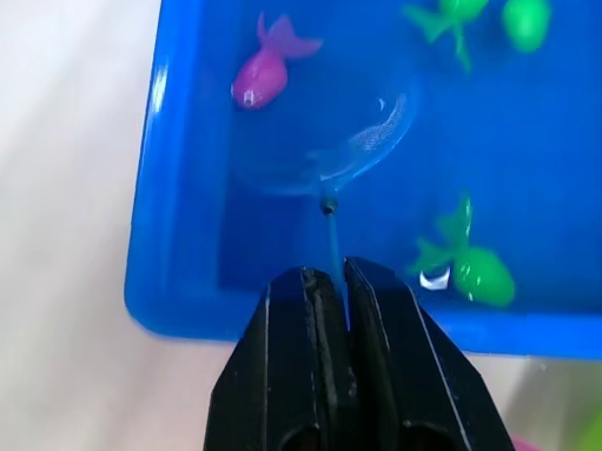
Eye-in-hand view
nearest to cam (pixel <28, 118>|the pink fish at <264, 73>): the pink fish at <264, 73>
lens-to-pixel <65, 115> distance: 20.4 cm
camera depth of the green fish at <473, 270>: 16.2 cm
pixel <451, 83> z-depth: 18.4 cm
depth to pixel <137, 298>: 10.7 cm
